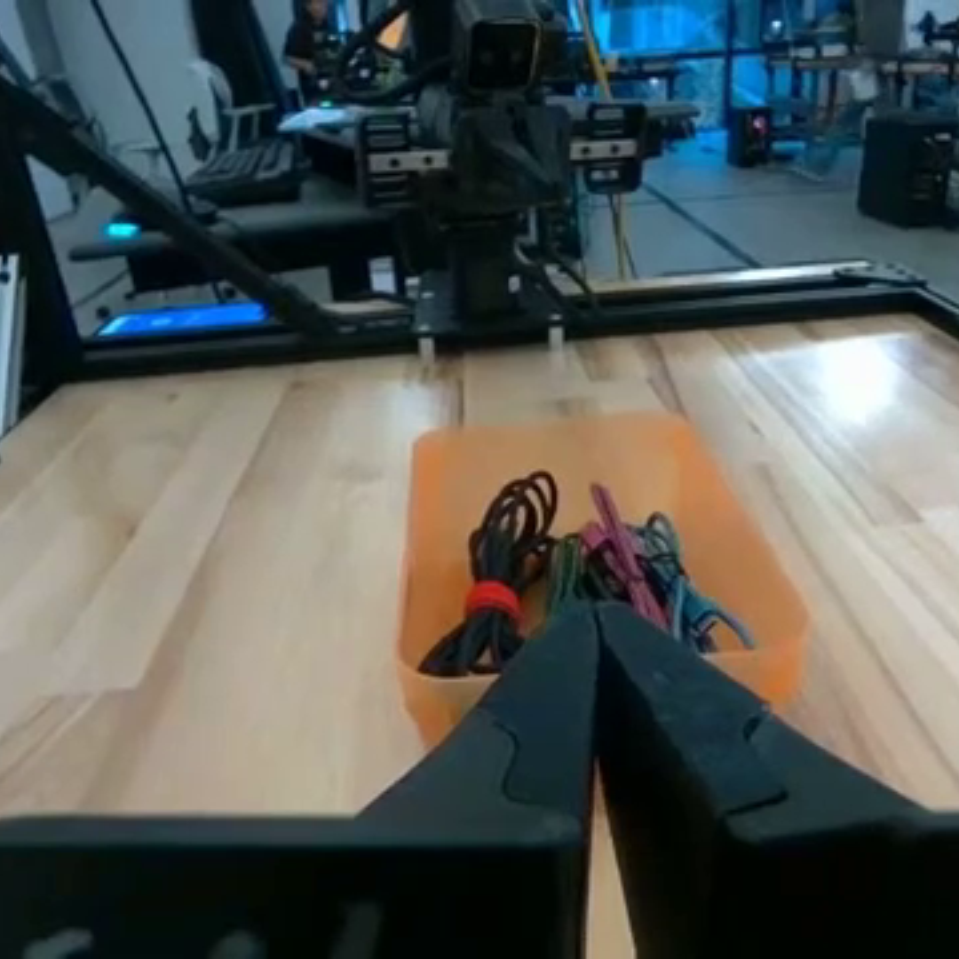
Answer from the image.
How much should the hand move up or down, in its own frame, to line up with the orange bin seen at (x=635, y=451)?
down by 2.9 inches
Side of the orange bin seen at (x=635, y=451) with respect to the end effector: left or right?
right
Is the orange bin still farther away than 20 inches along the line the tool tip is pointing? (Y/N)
N
